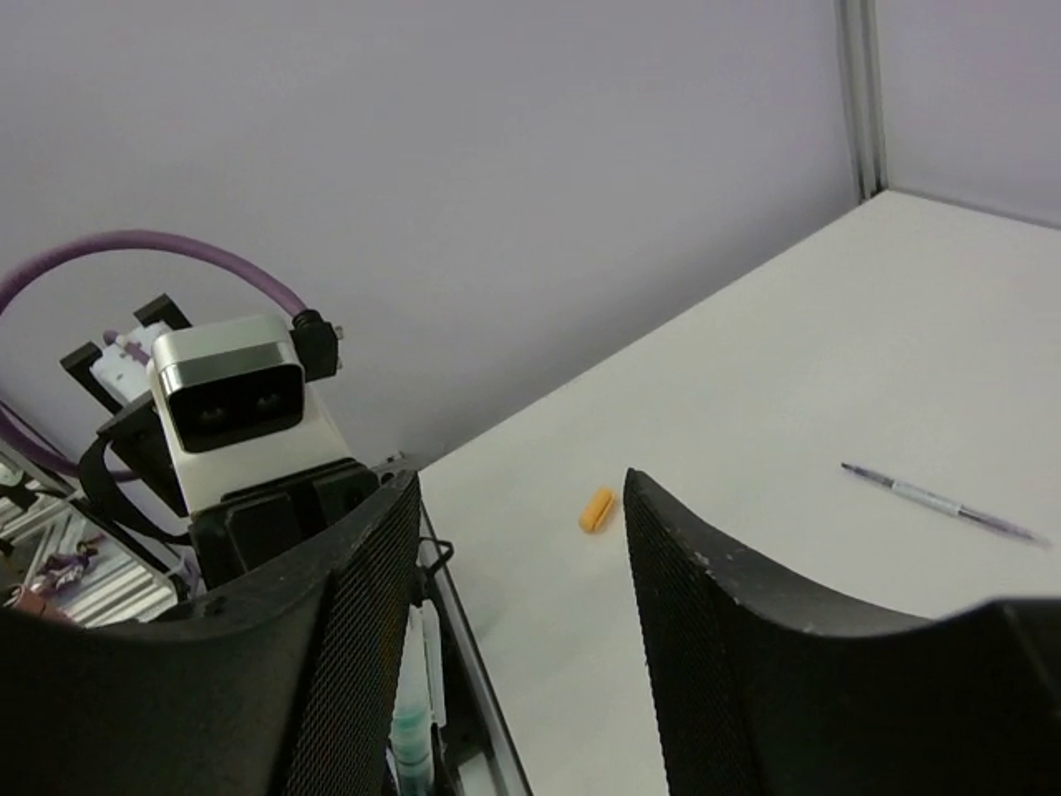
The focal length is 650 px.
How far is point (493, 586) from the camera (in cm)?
59.3
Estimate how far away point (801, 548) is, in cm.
49.9
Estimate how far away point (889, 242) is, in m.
0.74
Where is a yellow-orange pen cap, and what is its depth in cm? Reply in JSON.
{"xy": [594, 514], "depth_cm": 58.9}
